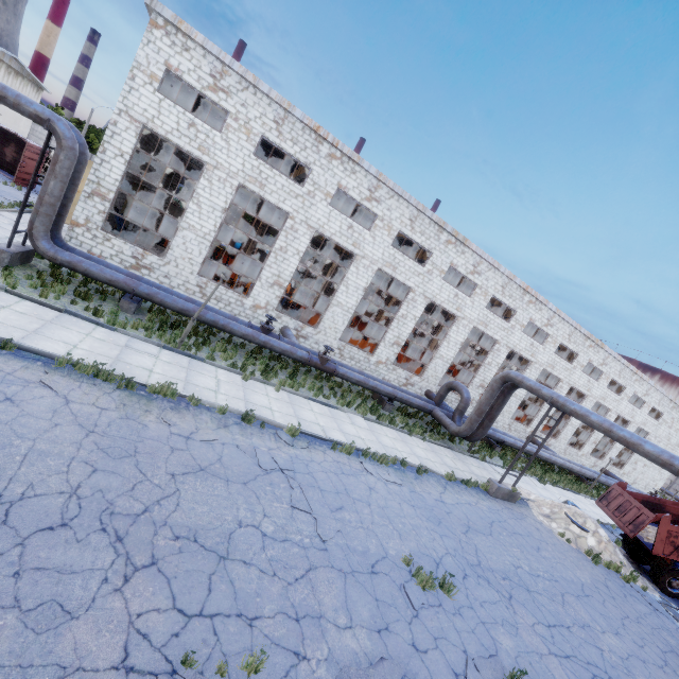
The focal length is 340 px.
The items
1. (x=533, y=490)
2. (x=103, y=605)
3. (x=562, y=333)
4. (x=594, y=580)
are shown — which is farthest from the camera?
(x=562, y=333)

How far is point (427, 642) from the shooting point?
635 cm

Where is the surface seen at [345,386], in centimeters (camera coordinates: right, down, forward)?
(33, 270, 1941)

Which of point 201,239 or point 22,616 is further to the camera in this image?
point 201,239

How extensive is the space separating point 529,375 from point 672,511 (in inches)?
500

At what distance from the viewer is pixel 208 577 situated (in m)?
5.39

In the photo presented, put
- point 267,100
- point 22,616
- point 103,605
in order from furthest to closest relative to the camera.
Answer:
1. point 267,100
2. point 103,605
3. point 22,616

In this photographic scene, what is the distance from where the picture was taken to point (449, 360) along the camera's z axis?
2500 cm

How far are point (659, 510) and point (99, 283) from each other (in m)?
28.5

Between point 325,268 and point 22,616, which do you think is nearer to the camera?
point 22,616

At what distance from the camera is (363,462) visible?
38.2ft

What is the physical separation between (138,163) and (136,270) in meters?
8.11

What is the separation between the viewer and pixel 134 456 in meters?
6.88

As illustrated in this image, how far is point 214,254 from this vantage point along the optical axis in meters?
29.3

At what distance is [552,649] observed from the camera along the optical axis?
7.91 m

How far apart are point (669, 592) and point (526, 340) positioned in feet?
53.6

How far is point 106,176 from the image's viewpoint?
15211 millimetres

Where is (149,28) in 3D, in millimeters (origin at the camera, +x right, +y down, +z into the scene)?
(-7888, -12898, 14062)

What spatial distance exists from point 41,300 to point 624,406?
45.4 metres

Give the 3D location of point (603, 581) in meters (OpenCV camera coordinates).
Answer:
(9.93, 9.13, 12.79)

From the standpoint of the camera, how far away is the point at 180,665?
4207 millimetres

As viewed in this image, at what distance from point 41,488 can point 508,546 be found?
1300 centimetres

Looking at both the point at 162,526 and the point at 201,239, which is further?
the point at 201,239
